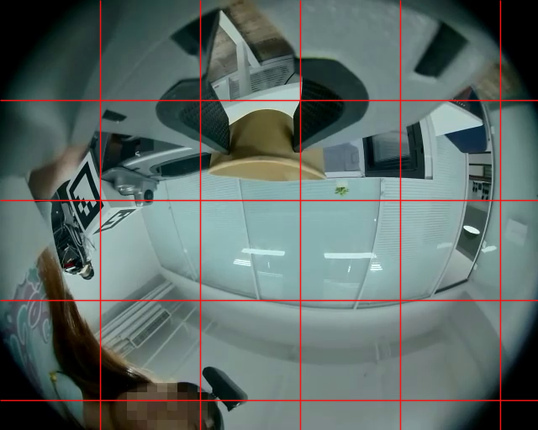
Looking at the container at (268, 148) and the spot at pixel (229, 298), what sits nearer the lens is the container at (268, 148).
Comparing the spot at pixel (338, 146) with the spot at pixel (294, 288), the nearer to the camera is the spot at pixel (338, 146).
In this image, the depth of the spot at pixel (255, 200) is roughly 101 cm.
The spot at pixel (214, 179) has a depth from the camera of 108 cm.
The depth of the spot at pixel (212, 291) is 155 cm.
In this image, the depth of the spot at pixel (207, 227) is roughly 125 cm.
